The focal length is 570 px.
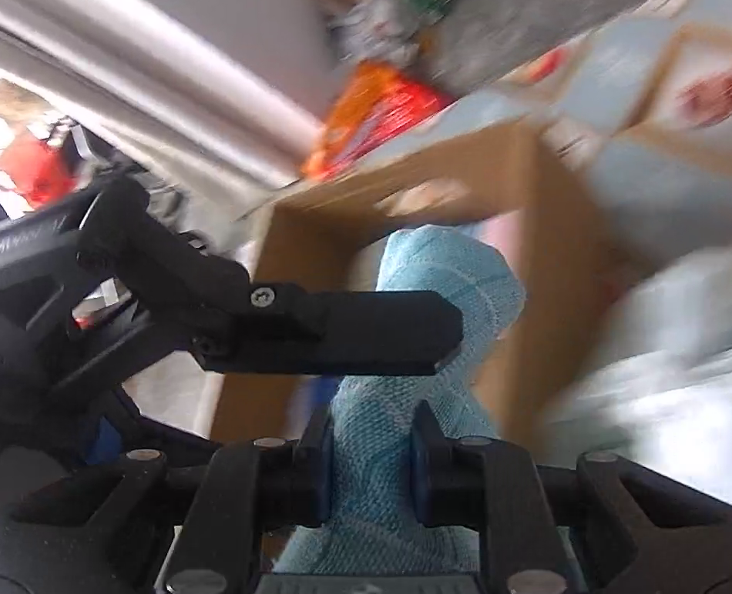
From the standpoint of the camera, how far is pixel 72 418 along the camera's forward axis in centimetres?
14.8

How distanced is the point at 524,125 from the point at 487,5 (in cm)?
133.1

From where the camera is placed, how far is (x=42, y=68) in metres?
1.473

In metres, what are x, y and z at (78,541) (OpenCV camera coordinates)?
(-0.036, 0.031, 0.061)

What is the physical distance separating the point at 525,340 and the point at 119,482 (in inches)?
10.93

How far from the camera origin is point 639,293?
12.02 inches

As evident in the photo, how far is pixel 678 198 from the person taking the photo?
384 millimetres

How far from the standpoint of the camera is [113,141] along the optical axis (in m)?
1.802

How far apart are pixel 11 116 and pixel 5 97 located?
15.6cm

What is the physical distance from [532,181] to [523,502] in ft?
1.014

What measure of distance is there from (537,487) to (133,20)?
5.724 ft

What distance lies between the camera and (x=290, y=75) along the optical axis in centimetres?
173.4

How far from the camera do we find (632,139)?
17.03 inches

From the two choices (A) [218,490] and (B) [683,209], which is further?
(B) [683,209]

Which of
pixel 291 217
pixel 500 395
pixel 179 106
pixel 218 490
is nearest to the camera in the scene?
pixel 218 490

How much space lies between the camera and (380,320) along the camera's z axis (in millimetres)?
130

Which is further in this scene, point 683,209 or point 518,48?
point 518,48

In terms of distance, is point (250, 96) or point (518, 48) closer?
point (518, 48)

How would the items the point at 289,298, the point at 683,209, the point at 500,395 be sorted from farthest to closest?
the point at 683,209, the point at 500,395, the point at 289,298

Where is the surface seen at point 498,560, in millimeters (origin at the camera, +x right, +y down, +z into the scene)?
(15, 31, 61)

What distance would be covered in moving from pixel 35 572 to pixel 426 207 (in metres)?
0.466

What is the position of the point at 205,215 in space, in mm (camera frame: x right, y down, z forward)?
(-617, -312, 2137)

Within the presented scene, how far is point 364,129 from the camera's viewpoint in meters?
1.546
